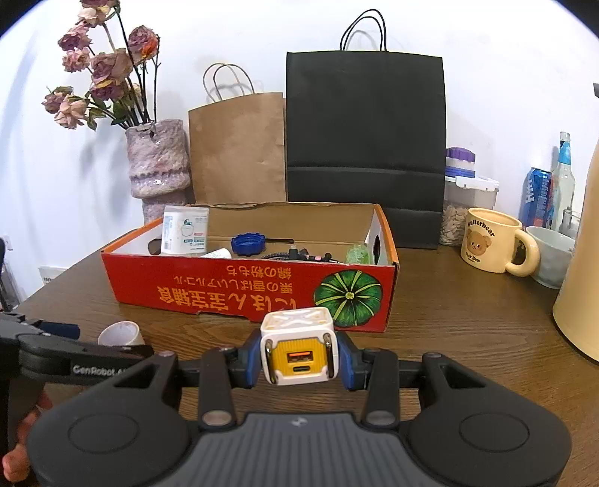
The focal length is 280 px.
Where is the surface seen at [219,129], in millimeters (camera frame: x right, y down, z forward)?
(-154, -268, 462)

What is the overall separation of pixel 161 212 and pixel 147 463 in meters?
0.550

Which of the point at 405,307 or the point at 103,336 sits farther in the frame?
the point at 405,307

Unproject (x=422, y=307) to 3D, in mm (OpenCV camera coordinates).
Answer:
(133, 40, 284)

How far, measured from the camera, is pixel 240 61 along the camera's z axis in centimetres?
44.2

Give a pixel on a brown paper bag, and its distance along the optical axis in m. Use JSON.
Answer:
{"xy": [238, 149], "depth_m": 0.463}

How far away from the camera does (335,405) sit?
0.590 ft

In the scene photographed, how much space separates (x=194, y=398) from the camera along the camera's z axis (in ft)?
0.589

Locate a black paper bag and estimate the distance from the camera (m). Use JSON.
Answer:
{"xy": [364, 131], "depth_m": 0.379}

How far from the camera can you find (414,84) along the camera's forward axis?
328 millimetres

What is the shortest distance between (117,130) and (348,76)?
0.590 metres

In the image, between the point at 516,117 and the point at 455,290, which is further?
the point at 516,117

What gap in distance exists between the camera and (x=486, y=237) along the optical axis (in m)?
0.335

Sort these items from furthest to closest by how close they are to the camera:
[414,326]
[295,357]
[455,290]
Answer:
[455,290], [414,326], [295,357]

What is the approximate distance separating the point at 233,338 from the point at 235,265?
0.225ft

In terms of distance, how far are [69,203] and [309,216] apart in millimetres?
818

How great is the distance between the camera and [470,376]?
0.228 ft

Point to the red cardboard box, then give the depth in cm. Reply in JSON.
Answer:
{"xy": [254, 296], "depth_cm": 25.3}

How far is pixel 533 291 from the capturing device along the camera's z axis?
0.292 m

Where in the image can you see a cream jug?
(580, 269)

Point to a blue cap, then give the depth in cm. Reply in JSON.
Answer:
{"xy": [248, 244], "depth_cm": 41.3}

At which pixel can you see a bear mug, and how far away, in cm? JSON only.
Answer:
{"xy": [490, 239], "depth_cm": 33.1}

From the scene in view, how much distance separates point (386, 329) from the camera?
24.8 centimetres
